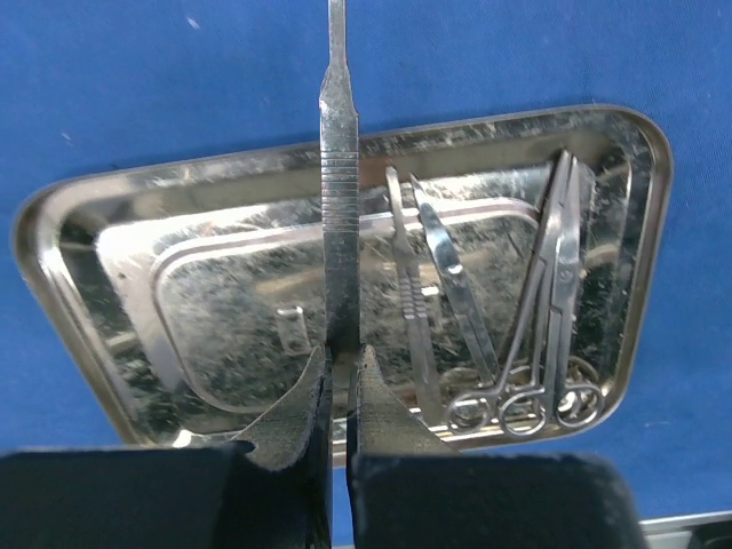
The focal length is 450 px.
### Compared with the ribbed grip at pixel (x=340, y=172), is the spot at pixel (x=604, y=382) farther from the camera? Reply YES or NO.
YES.

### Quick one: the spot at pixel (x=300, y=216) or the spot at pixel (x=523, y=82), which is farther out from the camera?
spot at pixel (x=300, y=216)

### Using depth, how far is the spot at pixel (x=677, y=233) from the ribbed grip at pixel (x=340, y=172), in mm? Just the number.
149

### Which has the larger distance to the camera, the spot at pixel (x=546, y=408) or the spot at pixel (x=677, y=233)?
spot at pixel (x=546, y=408)

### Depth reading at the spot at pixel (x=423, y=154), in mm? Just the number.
162

